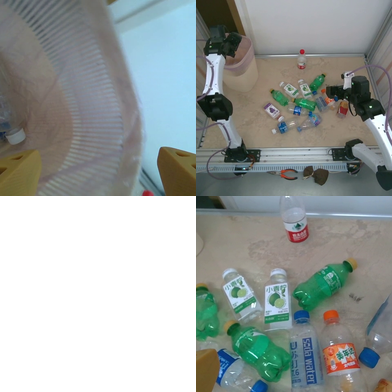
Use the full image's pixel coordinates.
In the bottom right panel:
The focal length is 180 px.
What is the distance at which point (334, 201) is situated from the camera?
59.8 centimetres

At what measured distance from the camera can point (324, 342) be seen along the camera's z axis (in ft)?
1.018

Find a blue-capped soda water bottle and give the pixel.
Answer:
(307, 358)

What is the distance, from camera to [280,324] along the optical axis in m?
0.356

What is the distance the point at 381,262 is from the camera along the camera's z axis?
42.3 cm

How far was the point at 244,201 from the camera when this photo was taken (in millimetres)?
730

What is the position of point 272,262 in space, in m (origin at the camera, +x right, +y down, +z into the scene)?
(-0.060, -0.089, 0.502)

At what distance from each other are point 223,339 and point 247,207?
1.922 feet

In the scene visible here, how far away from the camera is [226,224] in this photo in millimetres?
646

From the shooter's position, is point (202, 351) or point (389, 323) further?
point (389, 323)

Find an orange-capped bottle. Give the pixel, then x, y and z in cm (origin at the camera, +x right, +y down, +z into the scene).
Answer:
(342, 356), at (7.9, 10.1, 28.1)

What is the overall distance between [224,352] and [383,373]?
299mm

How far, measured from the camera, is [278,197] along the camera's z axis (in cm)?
66.0

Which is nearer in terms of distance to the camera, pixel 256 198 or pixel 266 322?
pixel 266 322

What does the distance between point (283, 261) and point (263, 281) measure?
0.082 meters

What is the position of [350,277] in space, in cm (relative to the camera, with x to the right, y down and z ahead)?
(13.7, -3.9, 42.1)

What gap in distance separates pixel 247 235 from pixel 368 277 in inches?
15.89

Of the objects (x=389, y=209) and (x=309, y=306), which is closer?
(x=309, y=306)

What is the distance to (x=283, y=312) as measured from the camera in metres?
0.367
